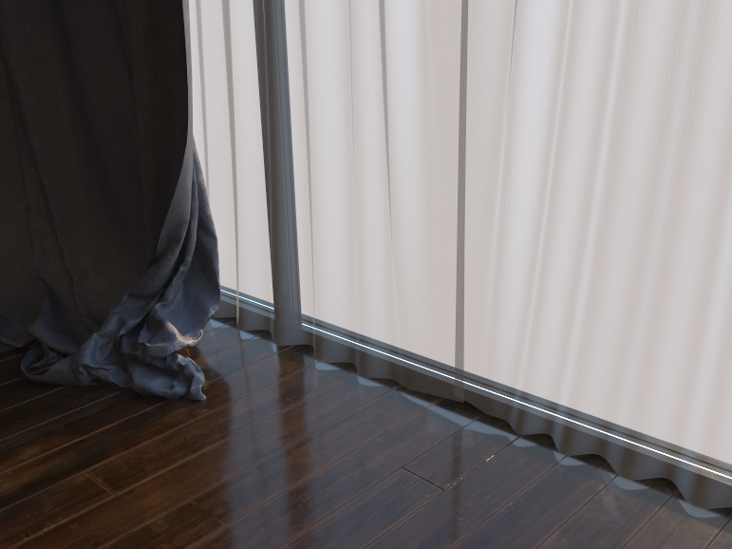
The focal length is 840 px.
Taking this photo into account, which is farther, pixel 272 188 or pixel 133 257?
pixel 133 257

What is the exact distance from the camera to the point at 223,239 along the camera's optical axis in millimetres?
2544

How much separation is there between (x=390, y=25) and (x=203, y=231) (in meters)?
0.92

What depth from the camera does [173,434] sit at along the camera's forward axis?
6.84 ft

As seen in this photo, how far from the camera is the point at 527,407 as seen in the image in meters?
1.96

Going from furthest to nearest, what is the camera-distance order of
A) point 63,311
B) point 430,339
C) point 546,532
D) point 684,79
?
point 63,311
point 430,339
point 546,532
point 684,79

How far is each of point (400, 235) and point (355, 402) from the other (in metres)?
0.47

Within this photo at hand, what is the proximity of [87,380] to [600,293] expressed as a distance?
138cm

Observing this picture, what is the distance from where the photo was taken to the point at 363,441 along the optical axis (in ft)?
6.65

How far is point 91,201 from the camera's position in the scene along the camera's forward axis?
2.63 m

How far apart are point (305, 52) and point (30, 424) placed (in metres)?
1.13

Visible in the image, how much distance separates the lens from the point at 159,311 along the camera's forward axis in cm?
239

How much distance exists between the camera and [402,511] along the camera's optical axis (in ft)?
5.83

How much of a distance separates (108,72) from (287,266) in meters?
0.72

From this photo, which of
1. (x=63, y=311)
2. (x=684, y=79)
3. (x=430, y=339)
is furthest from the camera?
(x=63, y=311)

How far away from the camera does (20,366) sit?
95.7 inches

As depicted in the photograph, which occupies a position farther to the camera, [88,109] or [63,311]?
[63,311]

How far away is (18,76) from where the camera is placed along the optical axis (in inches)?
99.9

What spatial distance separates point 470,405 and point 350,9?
1019mm

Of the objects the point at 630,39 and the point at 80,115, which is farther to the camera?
the point at 80,115

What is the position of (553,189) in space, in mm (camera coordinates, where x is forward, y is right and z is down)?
(1734, 394, -180)

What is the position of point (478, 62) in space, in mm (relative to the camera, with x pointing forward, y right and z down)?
(1781, 243, -454)

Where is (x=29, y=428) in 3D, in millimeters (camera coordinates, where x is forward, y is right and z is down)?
(2132, -810, 376)
